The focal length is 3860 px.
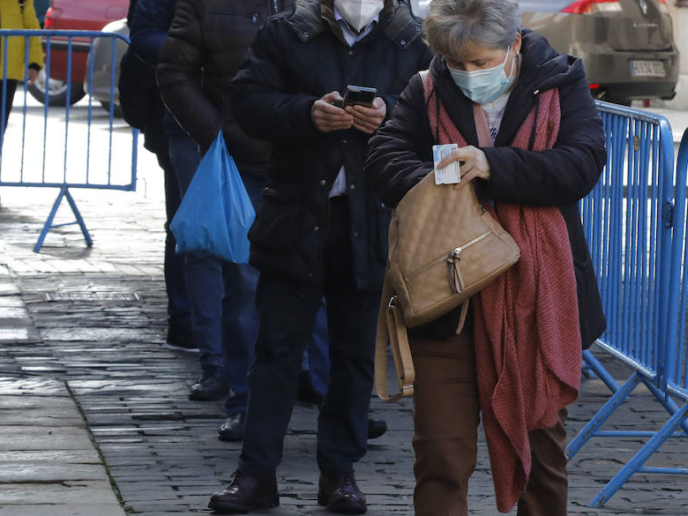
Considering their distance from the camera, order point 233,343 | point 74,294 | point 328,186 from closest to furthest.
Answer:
point 328,186 < point 233,343 < point 74,294

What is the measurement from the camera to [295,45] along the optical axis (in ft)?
38.1

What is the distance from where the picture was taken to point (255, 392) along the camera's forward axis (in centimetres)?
1180

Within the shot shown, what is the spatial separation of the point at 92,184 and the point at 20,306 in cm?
496

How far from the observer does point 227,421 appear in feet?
45.4

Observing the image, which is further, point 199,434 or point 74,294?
point 74,294

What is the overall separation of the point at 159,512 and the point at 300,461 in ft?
4.98

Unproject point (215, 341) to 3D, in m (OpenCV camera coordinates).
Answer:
(-0.50, 0.33, 15.07)

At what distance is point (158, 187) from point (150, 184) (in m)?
0.22

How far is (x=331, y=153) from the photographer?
37.7 ft

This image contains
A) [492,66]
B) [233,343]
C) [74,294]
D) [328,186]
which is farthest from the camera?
[74,294]

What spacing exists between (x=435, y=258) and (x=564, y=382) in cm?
48

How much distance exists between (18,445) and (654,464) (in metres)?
2.21

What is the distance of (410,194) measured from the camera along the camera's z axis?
9467mm

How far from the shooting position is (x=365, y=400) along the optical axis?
1184cm

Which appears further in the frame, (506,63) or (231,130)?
(231,130)

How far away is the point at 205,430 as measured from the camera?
14.0 meters

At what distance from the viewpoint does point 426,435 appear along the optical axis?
951 cm

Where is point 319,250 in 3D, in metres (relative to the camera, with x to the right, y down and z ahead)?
(-0.07, -0.02, 11.45)

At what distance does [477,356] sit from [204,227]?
3.84m

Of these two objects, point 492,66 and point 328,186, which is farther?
point 328,186

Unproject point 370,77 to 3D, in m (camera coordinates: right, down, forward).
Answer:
(0.08, -0.54, 11.64)

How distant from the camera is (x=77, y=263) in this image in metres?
21.9
